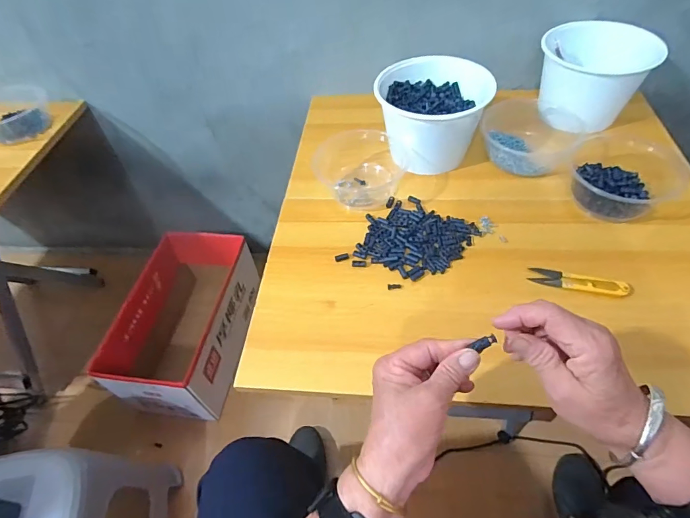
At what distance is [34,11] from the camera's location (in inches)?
27.60

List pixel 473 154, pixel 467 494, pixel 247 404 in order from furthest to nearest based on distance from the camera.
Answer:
pixel 247 404, pixel 467 494, pixel 473 154

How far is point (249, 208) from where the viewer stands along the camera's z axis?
104.9cm

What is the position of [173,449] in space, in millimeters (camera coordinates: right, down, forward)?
(-368, 408, 868)

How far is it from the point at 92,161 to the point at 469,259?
103.8 cm

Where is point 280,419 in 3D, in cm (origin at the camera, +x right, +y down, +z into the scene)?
(-14.2, 35.6, 89.7)

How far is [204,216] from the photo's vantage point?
107.9cm

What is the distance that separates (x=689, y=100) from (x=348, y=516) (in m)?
0.83

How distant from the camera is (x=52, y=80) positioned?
0.80 meters

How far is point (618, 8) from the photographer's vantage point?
1.939 feet

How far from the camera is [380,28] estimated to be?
689mm

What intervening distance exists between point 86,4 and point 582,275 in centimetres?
86.9

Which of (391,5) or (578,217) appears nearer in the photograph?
(578,217)

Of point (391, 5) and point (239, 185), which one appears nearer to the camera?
point (391, 5)

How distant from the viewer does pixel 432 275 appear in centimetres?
49.4

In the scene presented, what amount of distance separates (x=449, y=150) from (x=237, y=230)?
0.71 meters

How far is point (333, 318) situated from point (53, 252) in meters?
1.17

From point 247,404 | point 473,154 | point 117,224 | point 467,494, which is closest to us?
point 473,154

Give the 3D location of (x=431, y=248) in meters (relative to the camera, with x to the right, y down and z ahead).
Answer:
(0.111, -0.013, 0.519)

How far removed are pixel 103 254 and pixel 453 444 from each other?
3.815ft

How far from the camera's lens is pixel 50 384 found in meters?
1.16

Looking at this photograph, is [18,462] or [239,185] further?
[239,185]

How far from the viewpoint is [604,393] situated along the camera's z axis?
26.1 centimetres
